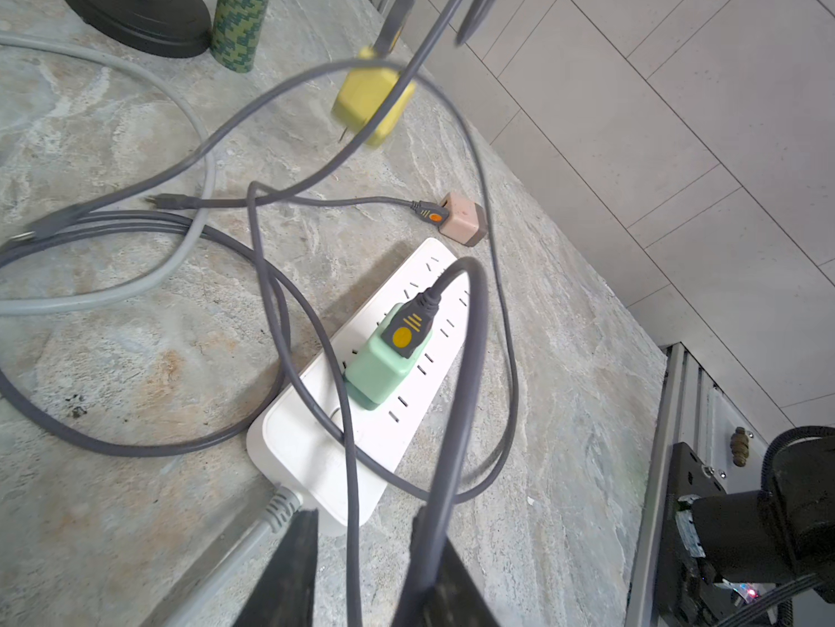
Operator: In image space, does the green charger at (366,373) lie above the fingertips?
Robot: yes
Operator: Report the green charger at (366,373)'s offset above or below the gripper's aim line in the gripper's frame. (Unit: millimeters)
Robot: down by 30
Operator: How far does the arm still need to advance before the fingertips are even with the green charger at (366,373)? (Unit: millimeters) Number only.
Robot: 99
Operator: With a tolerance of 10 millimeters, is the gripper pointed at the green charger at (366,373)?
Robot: no
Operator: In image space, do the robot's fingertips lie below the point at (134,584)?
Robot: no
